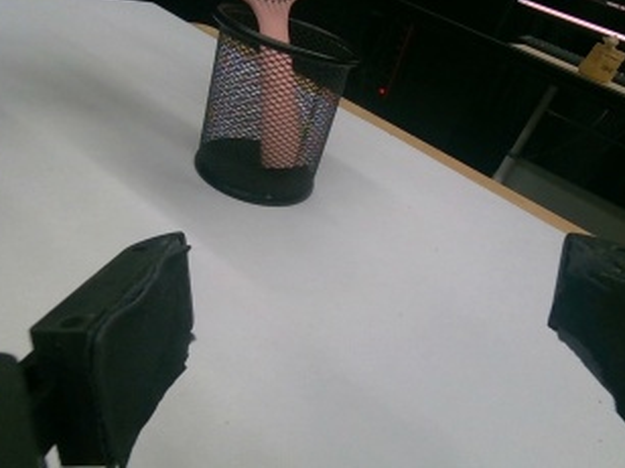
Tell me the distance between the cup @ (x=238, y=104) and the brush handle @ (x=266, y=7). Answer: 2.8 inches
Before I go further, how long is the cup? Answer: 4.9 inches
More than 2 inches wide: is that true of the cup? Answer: Yes
